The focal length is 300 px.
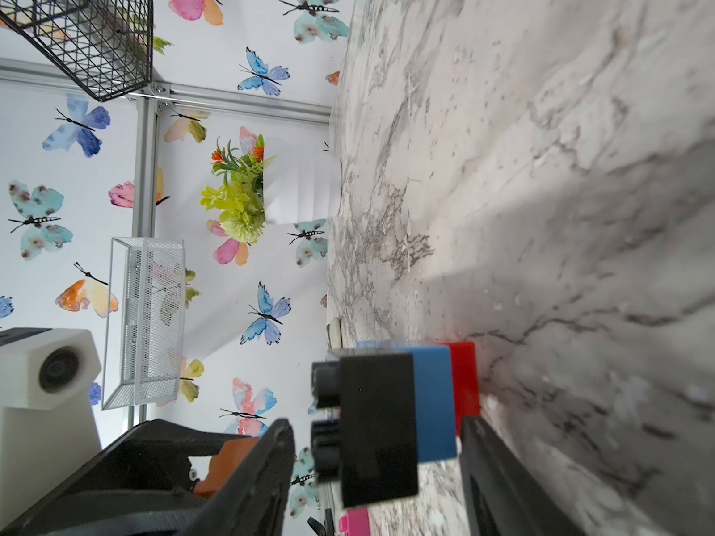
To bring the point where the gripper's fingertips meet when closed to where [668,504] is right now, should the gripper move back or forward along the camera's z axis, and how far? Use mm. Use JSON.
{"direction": "back", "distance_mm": 42}

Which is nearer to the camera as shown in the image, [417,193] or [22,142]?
[417,193]

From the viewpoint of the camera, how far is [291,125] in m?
0.733

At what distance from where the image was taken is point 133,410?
63.6 cm

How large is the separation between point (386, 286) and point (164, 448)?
0.161m

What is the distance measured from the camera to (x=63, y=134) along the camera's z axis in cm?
65.4

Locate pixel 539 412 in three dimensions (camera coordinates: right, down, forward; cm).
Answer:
(5.2, 3.8, 8.3)

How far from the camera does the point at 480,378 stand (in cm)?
11.1

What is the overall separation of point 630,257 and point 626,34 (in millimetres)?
45

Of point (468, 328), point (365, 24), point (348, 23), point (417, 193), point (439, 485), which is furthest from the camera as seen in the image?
point (348, 23)

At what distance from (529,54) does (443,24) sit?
7.6 cm

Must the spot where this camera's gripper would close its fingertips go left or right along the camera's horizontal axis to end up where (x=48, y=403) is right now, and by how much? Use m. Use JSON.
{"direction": "left", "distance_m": 0.148}

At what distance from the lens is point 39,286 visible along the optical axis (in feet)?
2.139

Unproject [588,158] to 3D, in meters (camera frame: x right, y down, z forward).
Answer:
(0.056, -0.024, 0.070)

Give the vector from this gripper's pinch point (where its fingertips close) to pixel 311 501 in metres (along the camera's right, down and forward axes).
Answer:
(-0.113, 0.471, 0.631)

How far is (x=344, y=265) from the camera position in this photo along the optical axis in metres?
0.435

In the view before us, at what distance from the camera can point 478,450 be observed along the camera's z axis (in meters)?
0.084

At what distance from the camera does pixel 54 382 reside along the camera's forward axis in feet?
0.494

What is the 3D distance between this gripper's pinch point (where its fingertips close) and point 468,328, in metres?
0.054

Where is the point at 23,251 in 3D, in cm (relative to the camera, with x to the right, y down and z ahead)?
(-68.7, -3.2, 64.6)

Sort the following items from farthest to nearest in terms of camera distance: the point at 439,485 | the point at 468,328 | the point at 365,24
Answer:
the point at 365,24 → the point at 439,485 → the point at 468,328

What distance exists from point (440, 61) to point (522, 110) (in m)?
0.075

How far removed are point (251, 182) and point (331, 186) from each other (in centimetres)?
11.7

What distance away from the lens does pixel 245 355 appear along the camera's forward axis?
28.25 inches

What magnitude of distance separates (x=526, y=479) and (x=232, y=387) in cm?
75.1

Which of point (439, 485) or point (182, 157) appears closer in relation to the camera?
point (439, 485)
